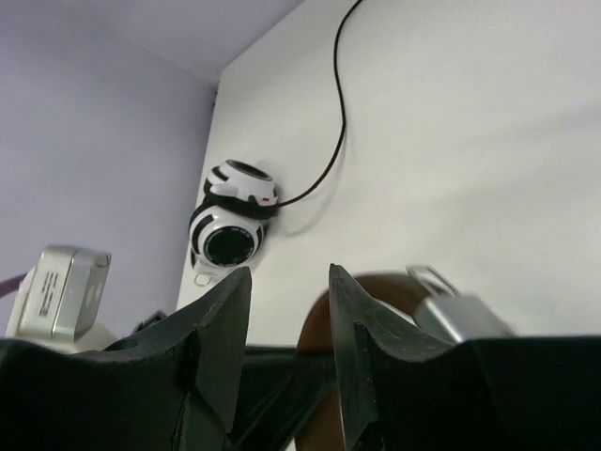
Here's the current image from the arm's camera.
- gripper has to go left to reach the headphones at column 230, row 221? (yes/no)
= yes
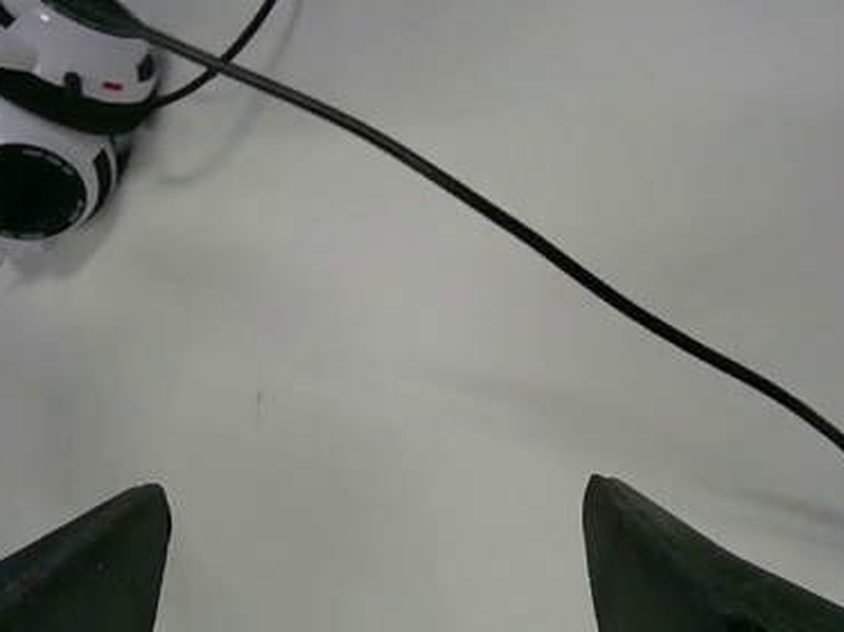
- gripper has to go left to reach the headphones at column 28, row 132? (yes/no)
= yes
